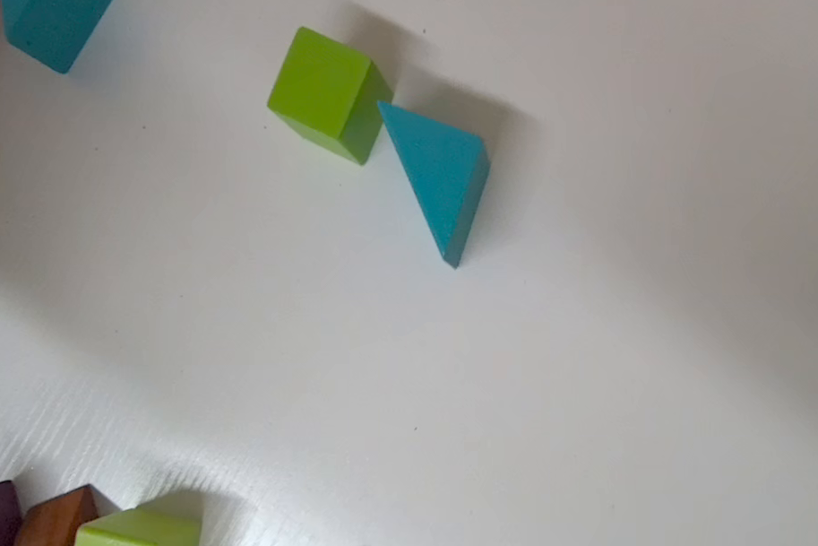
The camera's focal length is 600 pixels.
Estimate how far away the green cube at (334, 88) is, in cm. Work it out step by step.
Actual span ~ 3.4 cm
Edge pixels: (311, 140), (353, 48)
Span in the image = sqrt((353 - 311)**2 + (140 - 48)**2) = 101 px
Depth = focal length * actual span / span in the image = 600 * 3.4 / 101 = 20.2 cm
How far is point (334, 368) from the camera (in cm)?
23.7
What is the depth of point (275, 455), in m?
0.237
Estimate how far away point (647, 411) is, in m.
0.226
